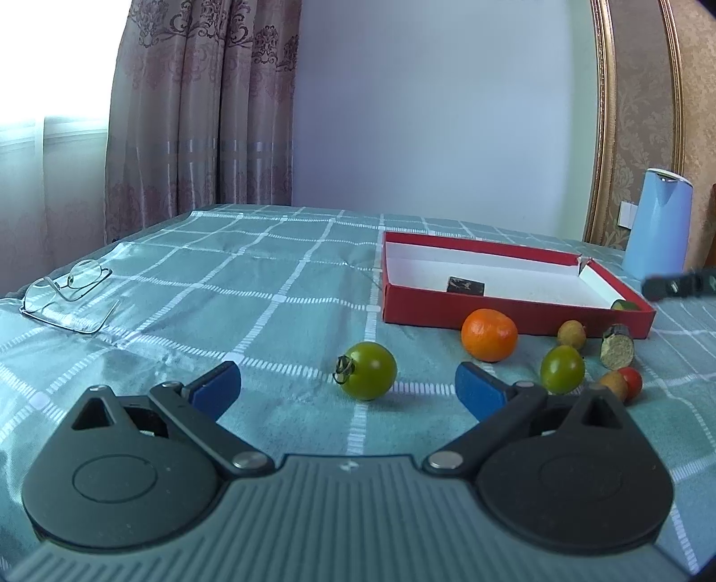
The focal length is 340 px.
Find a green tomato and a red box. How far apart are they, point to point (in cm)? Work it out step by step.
Green tomato: at (366, 372), depth ≈ 17.8 cm
Red box: at (540, 288), depth ≈ 37.3 cm
Offset in the image plane ≈ 23.7 cm
Depth offset = 37.3 − 17.8 = 19.5 cm
Total distance = √(offset in the image plane² + depth offset²) = √(23.7² + 19.5²) = 30.7 cm
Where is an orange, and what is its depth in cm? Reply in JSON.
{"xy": [488, 334], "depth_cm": 22.1}
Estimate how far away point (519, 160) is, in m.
1.039
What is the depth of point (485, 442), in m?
0.066
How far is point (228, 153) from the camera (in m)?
0.987
